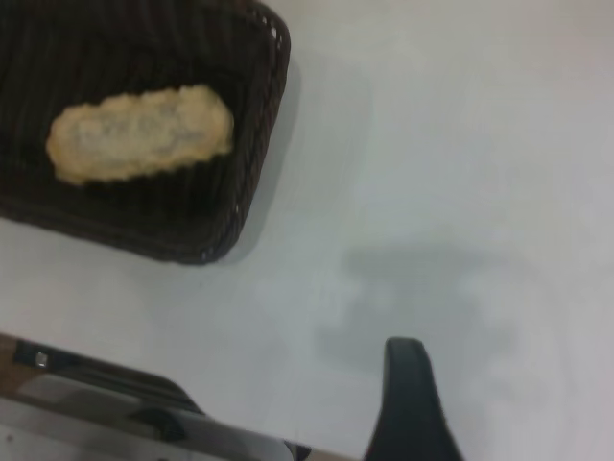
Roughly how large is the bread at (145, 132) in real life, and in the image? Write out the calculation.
Real size: about 15.1 cm
Edge pixels: (48, 151), (232, 116)
Apparent size = sqrt((232 - 48)^2 + (151 - 116)^2) = 187 px
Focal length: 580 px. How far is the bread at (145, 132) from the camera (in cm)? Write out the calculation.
Depth = focal length * real size / apparent size = 580 * 15.1 / 187 = 46.8 cm
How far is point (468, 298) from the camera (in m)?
0.506
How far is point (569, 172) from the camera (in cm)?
50.9
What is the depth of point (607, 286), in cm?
50.3
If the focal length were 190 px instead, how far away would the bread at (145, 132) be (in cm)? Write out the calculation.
Depth = focal length * real size / apparent size = 190 * 15.1 / 187 = 15.3 cm
